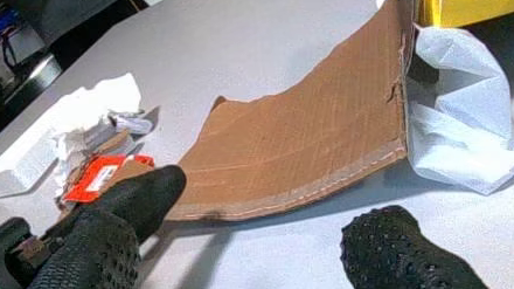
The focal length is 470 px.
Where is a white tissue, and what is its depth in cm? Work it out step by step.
Pixel: (465, 142)
Endpoints: (466, 32), (469, 188)
Span in the image = sqrt((469 - 466)**2 + (188 - 32)**2) = 156 px
True span ~ 5.9 cm
Depth = focal length * true span / span in the image = 470 * 5.9 / 156 = 17.8 cm
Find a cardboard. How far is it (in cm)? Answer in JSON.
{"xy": [269, 156], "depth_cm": 28.1}
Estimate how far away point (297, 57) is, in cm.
37.1
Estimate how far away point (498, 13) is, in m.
0.182
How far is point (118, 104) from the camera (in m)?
0.437
